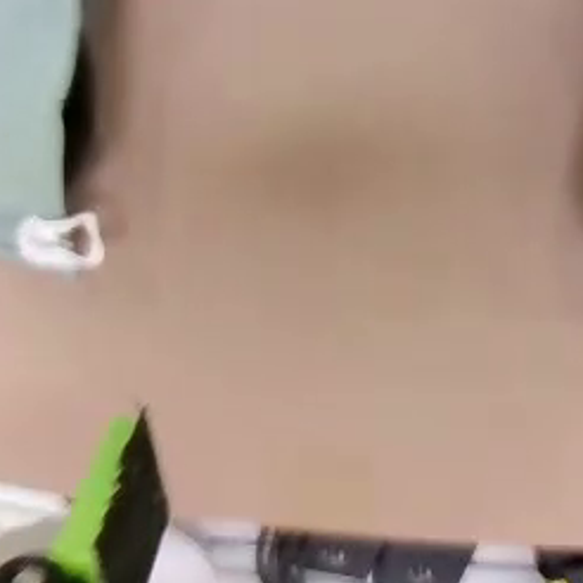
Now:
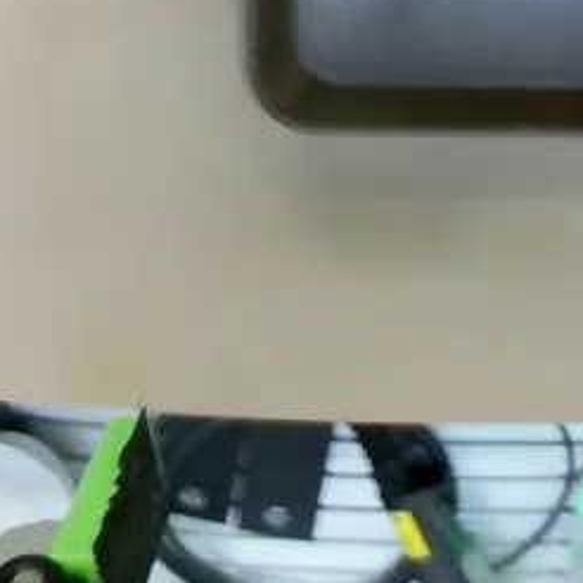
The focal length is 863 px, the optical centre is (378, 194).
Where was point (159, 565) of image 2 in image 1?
out of view
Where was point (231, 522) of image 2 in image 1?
[369, 579]
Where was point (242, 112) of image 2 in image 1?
[566, 235]
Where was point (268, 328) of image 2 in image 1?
[538, 461]
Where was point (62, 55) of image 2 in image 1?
[341, 141]
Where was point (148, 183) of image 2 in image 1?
[431, 305]
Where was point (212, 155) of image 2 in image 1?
[518, 280]
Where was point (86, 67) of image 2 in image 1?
[373, 161]
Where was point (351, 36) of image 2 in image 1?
out of view
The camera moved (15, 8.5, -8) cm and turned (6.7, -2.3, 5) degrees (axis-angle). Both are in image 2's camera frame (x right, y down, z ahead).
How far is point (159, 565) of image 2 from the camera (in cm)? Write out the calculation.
In image 1: out of view, so can't triangulate
Depth ≈ 63.2 cm
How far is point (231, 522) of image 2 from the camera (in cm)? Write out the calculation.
In image 1: (369, 579)
Lens distortion: too large to triangulate
Depth ≈ 60.1 cm
